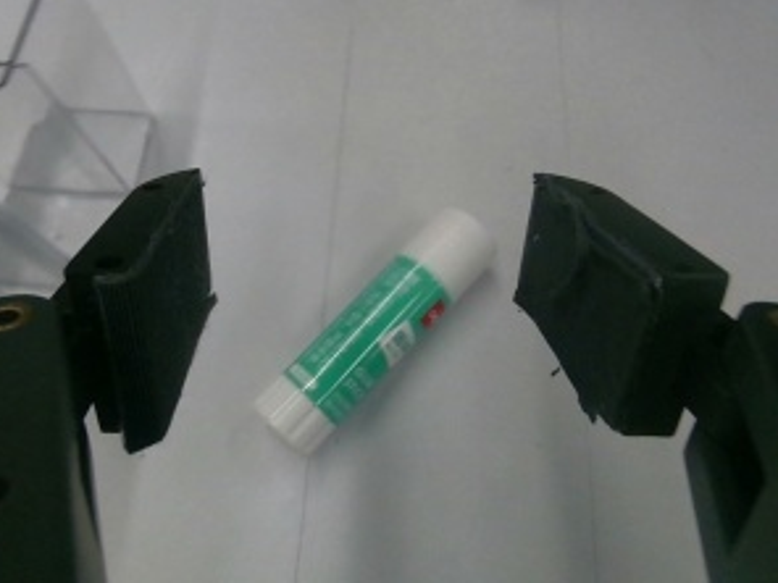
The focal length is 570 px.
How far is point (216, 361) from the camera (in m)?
0.207
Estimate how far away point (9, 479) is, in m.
0.054
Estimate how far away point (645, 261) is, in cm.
7.9
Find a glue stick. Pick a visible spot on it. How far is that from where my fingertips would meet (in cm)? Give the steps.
Where the fingertips would meet: pixel (353, 243), depth ~ 10.8 cm
Glue stick: pixel (392, 313), depth ~ 18.3 cm
Ahead = object depth - fingertip depth = 18.3 - 10.8 = 7.5 cm
Right of the fingertips ~ 1.6 cm
Down from the fingertips ~ 1.9 cm
Straight-line distance = sqrt(ahead**2 + right**2 + down**2) = sqrt(7.5**2 + 1.6**2 + 1.9**2) = 7.9 cm
